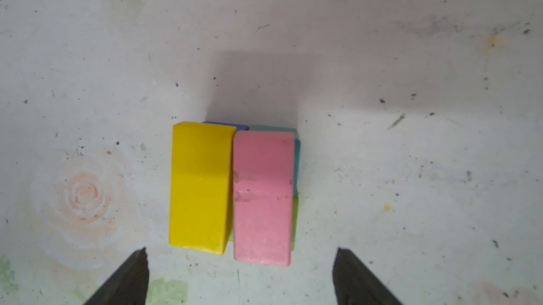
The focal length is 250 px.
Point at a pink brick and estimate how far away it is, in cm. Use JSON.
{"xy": [261, 150], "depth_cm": 11.8}
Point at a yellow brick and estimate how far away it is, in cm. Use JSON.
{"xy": [202, 194], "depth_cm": 12.6}
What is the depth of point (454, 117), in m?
0.143
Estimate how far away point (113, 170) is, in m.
0.184
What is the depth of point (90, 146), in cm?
18.5
